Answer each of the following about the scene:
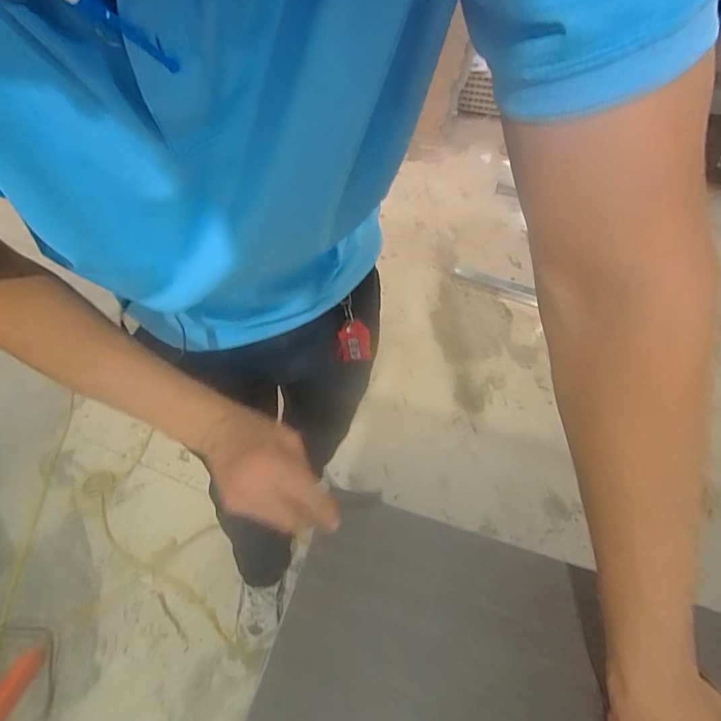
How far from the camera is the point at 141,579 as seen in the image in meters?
1.091

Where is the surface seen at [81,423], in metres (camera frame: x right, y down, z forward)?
(-0.891, 0.198, 1.336)

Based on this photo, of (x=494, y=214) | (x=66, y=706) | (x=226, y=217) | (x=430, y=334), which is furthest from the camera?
(x=494, y=214)

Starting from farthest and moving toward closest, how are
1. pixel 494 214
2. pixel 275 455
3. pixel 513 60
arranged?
pixel 494 214 → pixel 275 455 → pixel 513 60

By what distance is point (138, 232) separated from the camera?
27.2 centimetres

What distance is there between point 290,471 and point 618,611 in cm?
24.3

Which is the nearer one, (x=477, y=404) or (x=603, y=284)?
(x=603, y=284)

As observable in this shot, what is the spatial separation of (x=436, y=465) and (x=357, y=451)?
0.241 meters

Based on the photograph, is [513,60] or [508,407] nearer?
[513,60]

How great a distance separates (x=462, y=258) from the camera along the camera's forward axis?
1.811 m

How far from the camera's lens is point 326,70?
0.192 meters

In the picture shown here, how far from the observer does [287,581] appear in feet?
3.497

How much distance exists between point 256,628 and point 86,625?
42.7 cm

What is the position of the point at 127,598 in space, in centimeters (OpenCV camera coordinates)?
(-58.4, 59.3, 107.0)

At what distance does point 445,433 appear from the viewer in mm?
1331

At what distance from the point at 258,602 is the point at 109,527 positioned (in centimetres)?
51.3

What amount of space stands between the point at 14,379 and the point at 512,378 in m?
1.673

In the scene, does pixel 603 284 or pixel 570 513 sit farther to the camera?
pixel 570 513

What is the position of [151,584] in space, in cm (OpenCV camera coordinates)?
(-53.2, 56.7, 108.7)

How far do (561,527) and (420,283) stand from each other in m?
0.997

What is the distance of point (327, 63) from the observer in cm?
19.0

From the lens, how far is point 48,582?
107.9 centimetres

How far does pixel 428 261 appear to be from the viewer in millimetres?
1787
